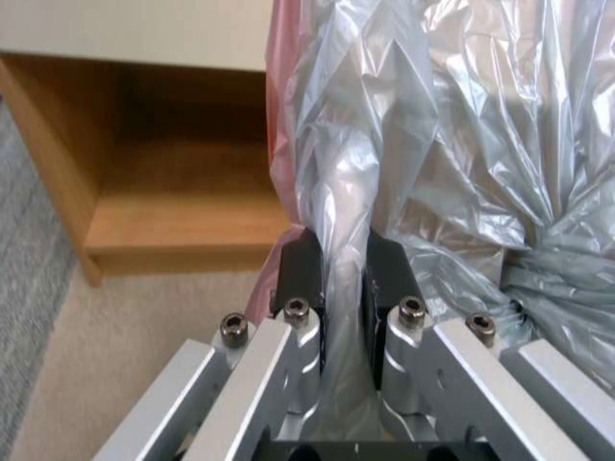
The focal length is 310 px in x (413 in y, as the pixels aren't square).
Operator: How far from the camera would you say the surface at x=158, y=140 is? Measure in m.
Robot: 0.561 metres
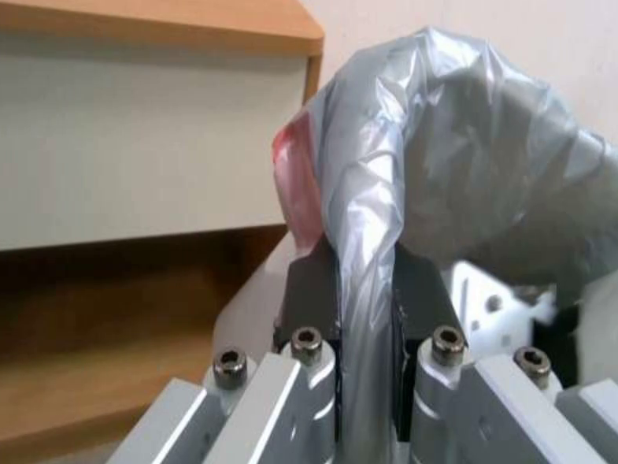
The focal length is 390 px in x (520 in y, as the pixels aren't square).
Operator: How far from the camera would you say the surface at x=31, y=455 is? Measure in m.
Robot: 0.484 metres
